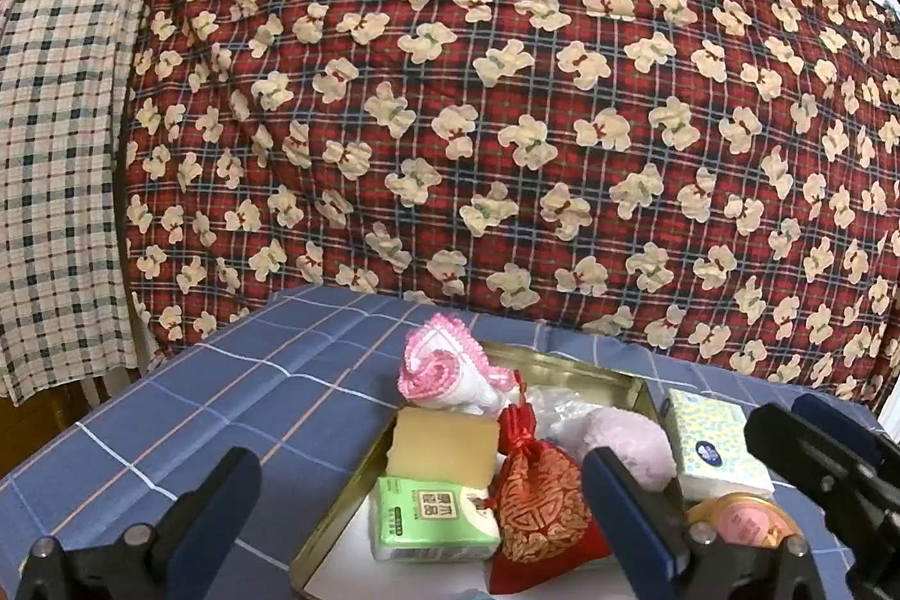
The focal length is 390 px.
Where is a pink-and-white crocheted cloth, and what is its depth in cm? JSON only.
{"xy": [440, 373], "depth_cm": 25.0}
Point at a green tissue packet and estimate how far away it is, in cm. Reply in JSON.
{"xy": [424, 520], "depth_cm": 19.5}
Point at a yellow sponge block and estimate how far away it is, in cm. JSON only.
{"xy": [440, 443], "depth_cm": 22.2}
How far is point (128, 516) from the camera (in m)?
0.19
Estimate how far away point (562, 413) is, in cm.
27.7
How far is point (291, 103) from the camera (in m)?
0.48
